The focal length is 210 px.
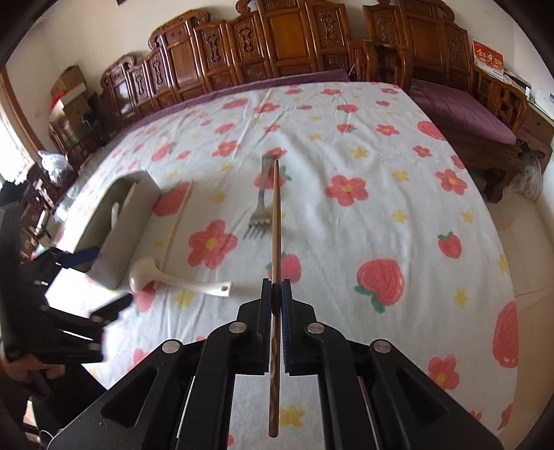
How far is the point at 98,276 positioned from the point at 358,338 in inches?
12.65

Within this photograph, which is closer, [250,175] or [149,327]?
[149,327]

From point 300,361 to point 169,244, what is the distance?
0.256 metres

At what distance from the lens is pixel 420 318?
15.2cm

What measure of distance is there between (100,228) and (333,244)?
40.5cm

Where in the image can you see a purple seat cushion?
(460,110)

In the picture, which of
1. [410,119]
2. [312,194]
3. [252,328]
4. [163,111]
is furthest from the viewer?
[163,111]

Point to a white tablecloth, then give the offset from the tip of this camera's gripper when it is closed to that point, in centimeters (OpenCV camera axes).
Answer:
[346, 145], offset (11.2, -17.7, 17.8)

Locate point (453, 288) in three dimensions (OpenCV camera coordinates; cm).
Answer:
(18.0, 5.6, 15.5)

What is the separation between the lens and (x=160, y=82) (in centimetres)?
108.5

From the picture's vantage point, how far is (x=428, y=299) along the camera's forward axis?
0.158m

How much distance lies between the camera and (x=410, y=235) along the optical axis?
200mm

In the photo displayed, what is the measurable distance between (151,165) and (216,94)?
35.19 inches

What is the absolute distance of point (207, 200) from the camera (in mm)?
298

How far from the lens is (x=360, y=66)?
62.5 cm

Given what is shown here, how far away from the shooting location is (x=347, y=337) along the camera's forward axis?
0.162 m

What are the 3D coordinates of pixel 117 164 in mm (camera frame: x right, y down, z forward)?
(-520, -227, 532)

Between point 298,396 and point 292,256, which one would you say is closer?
point 298,396

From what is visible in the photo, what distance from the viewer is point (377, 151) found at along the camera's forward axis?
287 millimetres
